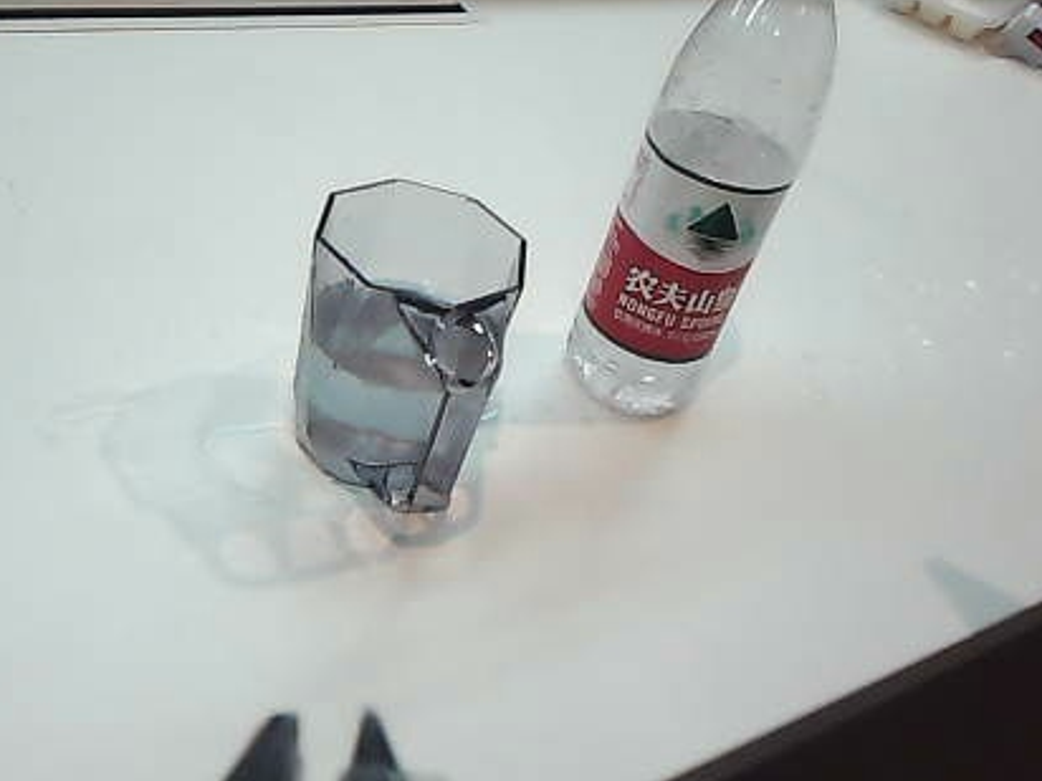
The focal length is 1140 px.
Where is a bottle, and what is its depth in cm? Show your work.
Position in the image: (701, 211)
Edge pixels: (643, 138), (787, 194)
Size in pixels = sqrt((787 - 643)**2 + (194 - 138)**2) = 155 px
True size ~ 6.1 cm
Distance = focal length * true size / size in pixels = 1140 * 6.1 / 155 = 44.9 cm
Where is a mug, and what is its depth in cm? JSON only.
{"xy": [398, 350], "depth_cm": 40.4}
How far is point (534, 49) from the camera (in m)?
0.860
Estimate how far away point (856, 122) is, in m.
0.884
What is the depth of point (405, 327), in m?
0.398
